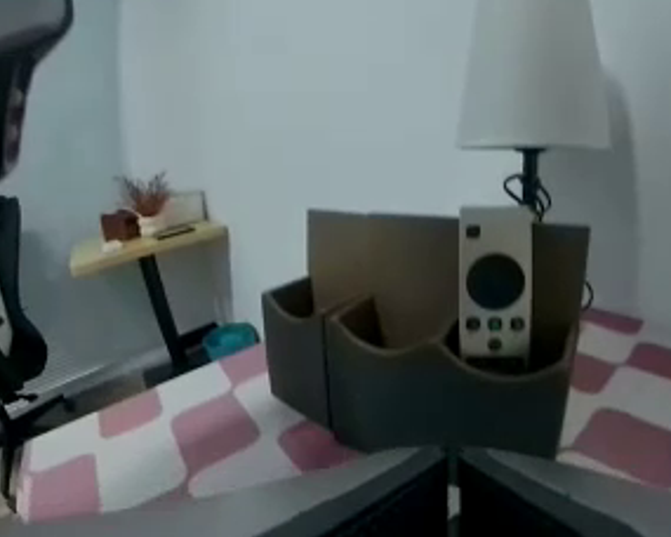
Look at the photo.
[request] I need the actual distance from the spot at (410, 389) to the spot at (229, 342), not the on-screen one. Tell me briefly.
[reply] Roughly 1.567 m in a straight line.
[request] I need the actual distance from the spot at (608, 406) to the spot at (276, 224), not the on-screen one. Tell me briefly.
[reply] Roughly 1.005 m in a straight line.
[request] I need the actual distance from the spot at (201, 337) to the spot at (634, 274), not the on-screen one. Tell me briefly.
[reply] Roughly 2.066 m in a straight line.
